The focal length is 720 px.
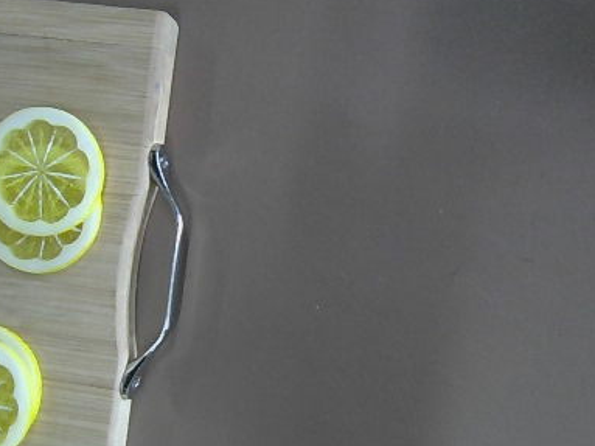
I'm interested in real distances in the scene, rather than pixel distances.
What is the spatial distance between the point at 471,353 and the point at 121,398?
166 mm

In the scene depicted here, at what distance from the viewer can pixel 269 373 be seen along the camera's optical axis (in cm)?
33.9

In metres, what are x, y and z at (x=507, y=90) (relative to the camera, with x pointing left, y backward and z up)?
(-0.095, -0.324, 0.060)

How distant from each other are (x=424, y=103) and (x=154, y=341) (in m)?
0.17

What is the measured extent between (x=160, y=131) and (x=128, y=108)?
0.058 ft

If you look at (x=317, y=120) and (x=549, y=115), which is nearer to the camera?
(x=549, y=115)

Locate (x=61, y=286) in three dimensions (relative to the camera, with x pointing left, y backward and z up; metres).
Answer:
(0.110, -0.346, -0.030)

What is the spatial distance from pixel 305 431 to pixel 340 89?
0.16m

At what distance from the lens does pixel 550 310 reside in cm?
31.5

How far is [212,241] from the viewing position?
0.35 metres

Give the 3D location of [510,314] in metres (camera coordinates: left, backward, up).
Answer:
(-0.097, -0.318, -0.042)

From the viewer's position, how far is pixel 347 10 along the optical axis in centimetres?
34.1

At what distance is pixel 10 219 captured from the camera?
0.34m

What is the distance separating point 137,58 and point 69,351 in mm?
141

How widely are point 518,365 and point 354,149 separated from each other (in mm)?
125

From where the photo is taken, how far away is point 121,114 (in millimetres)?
347

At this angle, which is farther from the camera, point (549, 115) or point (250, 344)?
point (250, 344)

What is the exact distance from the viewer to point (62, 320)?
1.134ft

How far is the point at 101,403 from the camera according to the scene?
13.47 inches

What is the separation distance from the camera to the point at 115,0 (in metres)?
0.36
